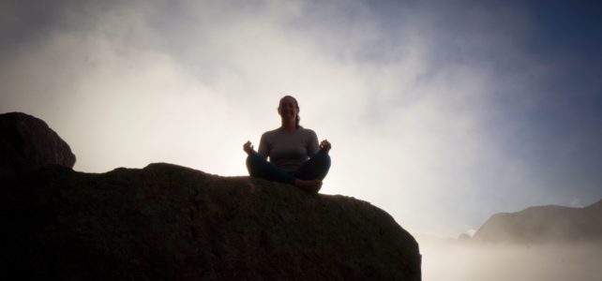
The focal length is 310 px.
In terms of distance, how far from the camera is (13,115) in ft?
14.3

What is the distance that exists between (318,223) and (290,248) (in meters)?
0.54

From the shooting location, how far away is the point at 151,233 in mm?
3078

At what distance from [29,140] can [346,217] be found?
4.56 metres

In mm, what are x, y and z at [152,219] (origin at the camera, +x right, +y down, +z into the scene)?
(-1533, 817, 3162)

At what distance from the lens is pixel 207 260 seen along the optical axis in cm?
318

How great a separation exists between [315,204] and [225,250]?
1368 mm

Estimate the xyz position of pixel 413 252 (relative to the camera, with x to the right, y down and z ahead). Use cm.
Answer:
(163, 163, 447)

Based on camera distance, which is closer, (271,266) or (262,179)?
(271,266)

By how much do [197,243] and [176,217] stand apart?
35 centimetres

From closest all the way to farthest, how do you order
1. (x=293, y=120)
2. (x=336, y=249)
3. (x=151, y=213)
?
(x=151, y=213) → (x=336, y=249) → (x=293, y=120)

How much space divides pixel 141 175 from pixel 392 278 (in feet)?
11.1

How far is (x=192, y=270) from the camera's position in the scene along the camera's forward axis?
3.09 m

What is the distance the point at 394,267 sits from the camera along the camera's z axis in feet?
13.6

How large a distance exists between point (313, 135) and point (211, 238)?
2614 mm

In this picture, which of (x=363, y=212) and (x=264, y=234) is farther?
(x=363, y=212)

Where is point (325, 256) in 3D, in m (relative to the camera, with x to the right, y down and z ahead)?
(0.31, 1.43, 3.80)

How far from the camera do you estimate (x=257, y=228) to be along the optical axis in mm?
3635

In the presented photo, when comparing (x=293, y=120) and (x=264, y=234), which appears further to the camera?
(x=293, y=120)

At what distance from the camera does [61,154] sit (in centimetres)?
518

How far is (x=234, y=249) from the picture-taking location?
3.37m

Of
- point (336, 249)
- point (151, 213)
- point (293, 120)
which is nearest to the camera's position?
point (151, 213)

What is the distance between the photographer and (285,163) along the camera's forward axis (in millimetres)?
5094
